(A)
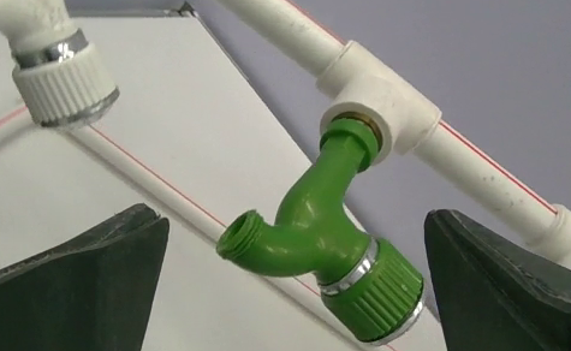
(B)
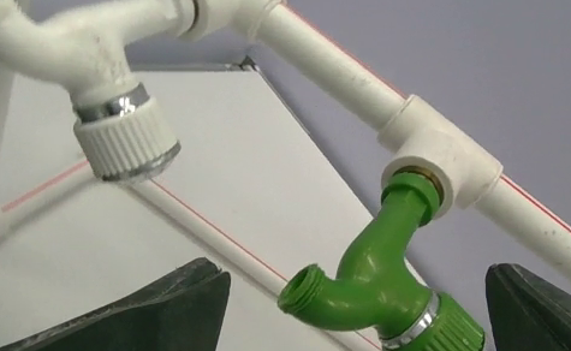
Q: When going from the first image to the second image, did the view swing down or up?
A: up
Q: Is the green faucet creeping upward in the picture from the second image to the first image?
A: yes
